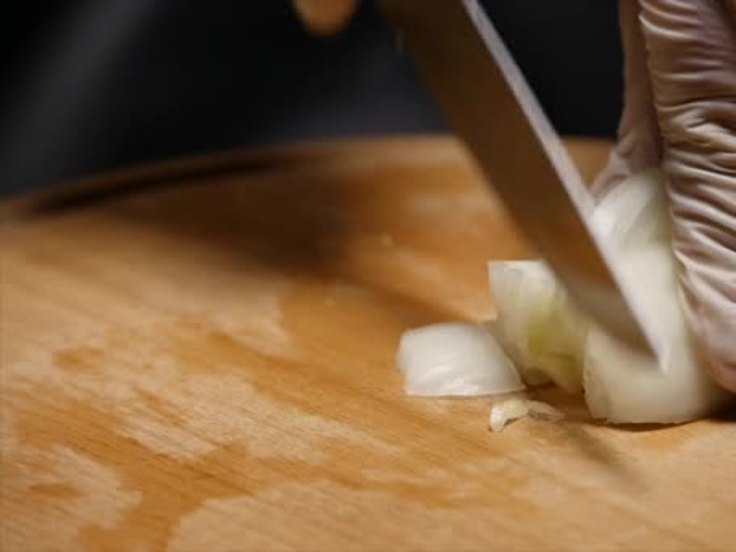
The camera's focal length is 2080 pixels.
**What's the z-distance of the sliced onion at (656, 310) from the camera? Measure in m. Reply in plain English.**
0.466 m or so.

